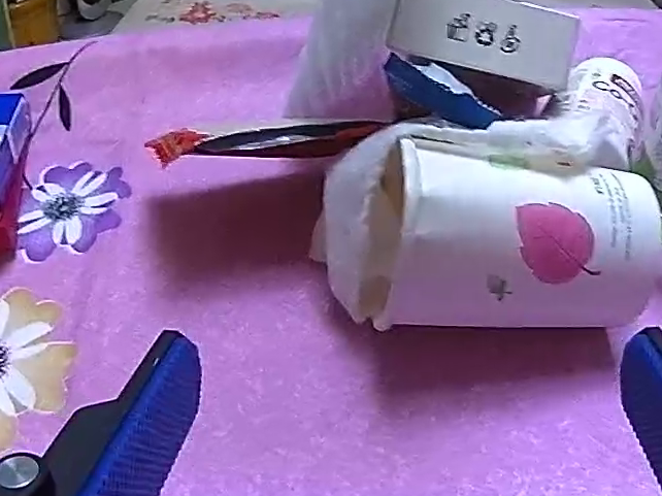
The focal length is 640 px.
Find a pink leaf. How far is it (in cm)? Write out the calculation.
Position in the image: (554, 237)
Endpoints: (552, 203), (561, 284)
Apparent size = sqrt((561 - 552)^2 + (284 - 203)^2) = 81 px
Actual size: about 2.4 cm
Depth = focal length * actual size / apparent size = 640 * 2.4 / 81 = 19.0 cm
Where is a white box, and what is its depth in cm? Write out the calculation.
Position in the image: (445, 23)
Endpoints: (395, 10), (573, 56)
Apparent size = sqrt((573 - 395)^2 + (56 - 10)^2) = 184 px
Actual size: about 7.1 cm
Depth = focal length * actual size / apparent size = 640 * 7.1 / 184 = 24.7 cm
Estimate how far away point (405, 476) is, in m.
0.164
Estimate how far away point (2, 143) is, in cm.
23.8
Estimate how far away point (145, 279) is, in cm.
21.7
